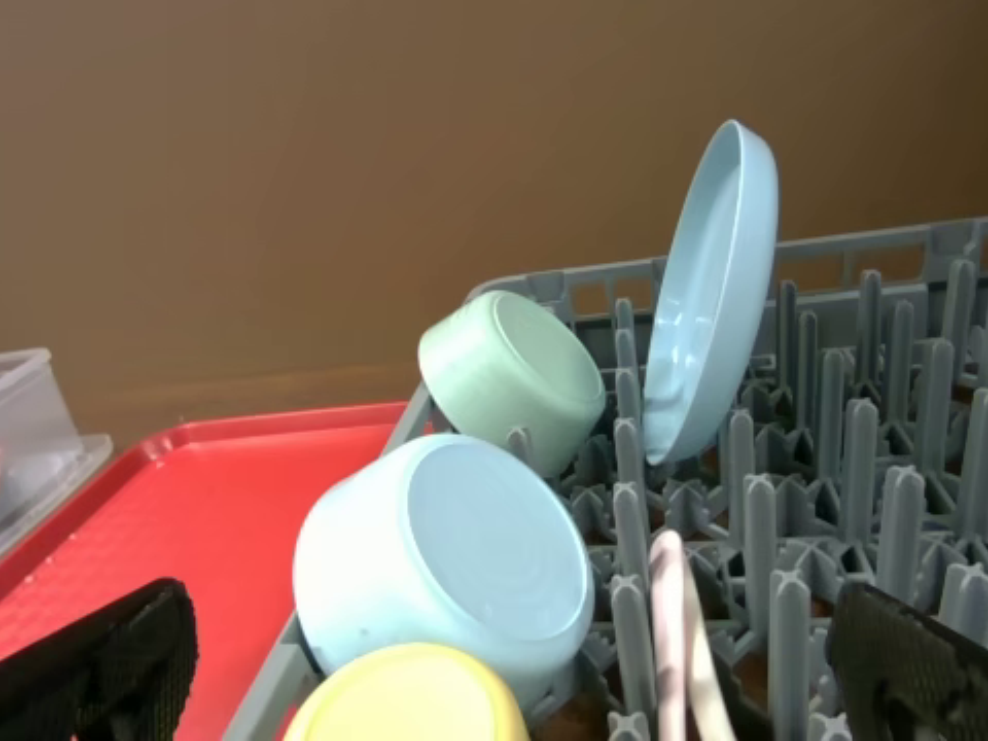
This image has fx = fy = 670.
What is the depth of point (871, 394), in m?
0.434
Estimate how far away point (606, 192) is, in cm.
58.3
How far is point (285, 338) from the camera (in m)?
0.694
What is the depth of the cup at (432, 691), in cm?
16.6
